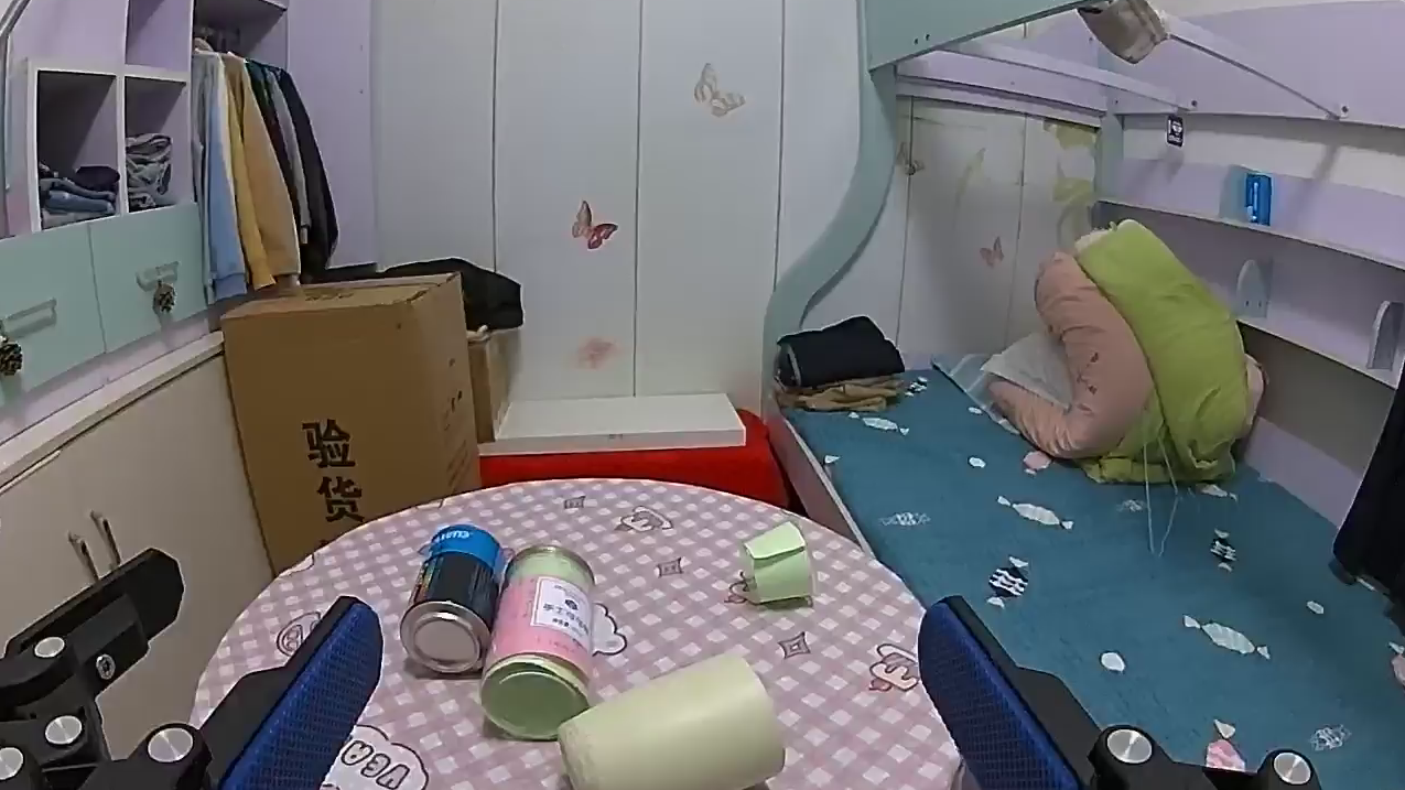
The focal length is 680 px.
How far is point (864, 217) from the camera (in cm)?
183.7
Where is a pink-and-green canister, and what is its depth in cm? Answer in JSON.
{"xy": [539, 656], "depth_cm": 37.3}
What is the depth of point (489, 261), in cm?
184.5
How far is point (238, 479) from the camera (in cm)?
123.1
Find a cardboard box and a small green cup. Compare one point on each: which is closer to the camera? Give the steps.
Cardboard box: pixel (363, 408), depth ~ 120.7 cm
Small green cup: pixel (776, 564), depth ~ 49.9 cm
Compare the depths: 49.9 < 120.7
Answer: small green cup
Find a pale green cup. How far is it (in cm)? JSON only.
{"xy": [671, 735], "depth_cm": 31.1}
